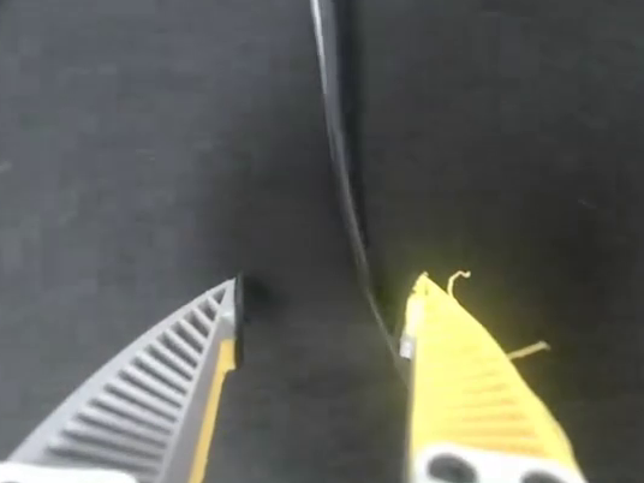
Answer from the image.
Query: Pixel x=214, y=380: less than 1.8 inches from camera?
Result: no
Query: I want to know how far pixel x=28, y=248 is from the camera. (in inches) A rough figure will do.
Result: 5 inches
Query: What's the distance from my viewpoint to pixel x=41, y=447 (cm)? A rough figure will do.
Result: 8 centimeters
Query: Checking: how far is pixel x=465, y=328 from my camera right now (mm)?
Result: 111 millimeters
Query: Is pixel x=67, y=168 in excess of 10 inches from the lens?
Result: no
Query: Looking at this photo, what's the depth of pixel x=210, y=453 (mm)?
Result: 143 millimeters
